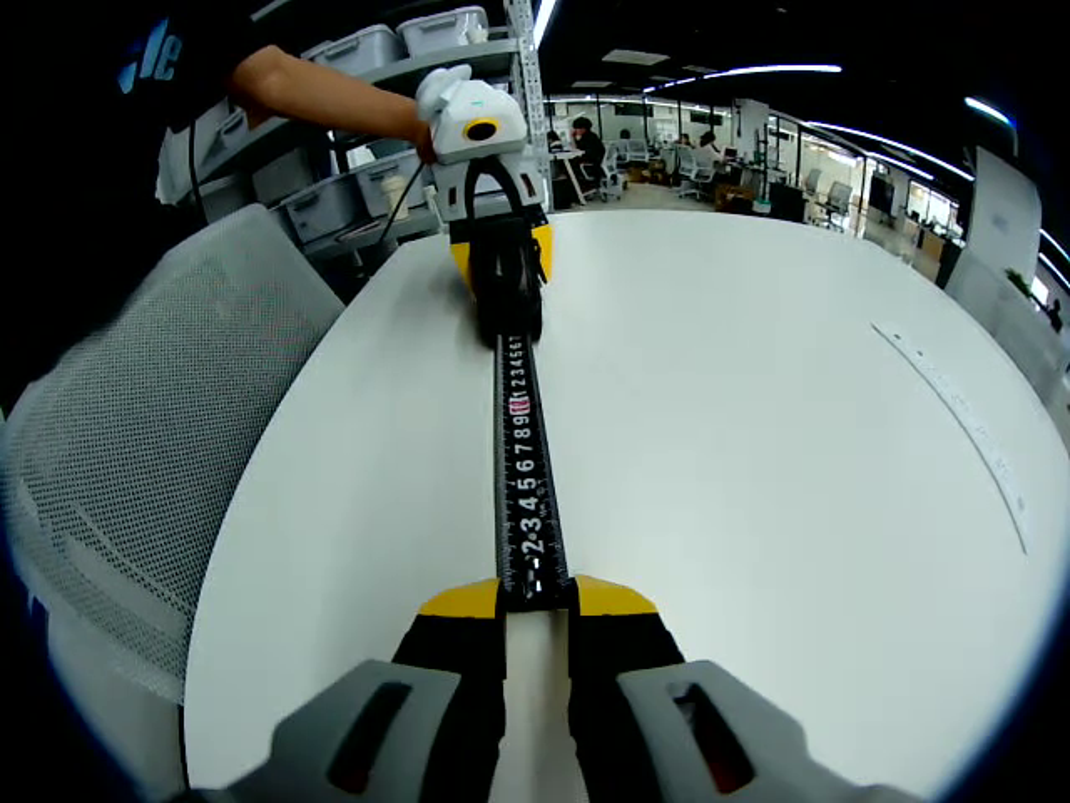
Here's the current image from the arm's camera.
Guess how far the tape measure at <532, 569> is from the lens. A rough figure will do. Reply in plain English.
The depth is 0.12 m.
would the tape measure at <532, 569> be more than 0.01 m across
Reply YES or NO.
YES
